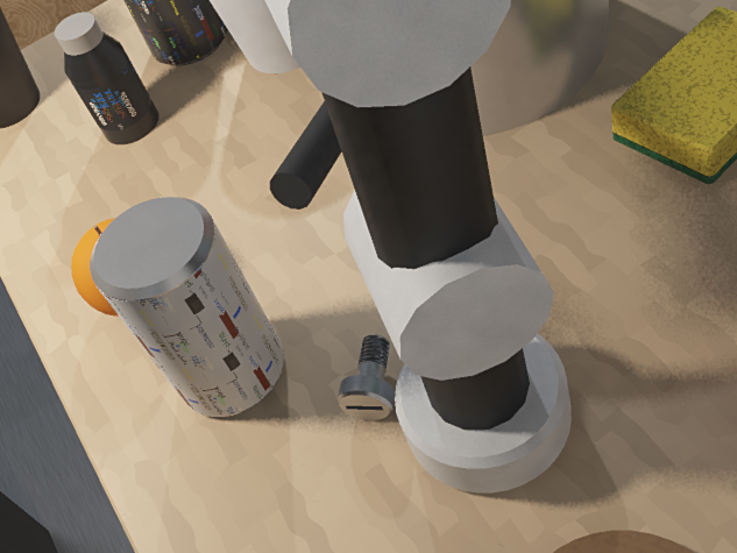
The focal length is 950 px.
> point (580, 36) or the can at (189, 304) nearer to camera
The can at (189, 304)
> Guess how far point (57, 361) is from the lens.
60.1 centimeters
> Can you measure point (580, 36) to the bottle at (106, 80)?
32.7 centimeters
> Which sits in front relative to the camera, the bottle at (106, 80) or point (143, 300)?
Point (143, 300)
> delta depth point (172, 107) vs point (640, 351)?
22.3 centimeters
> Which of point (240, 455) and point (359, 130) is at the greater distance from the camera?
Point (240, 455)
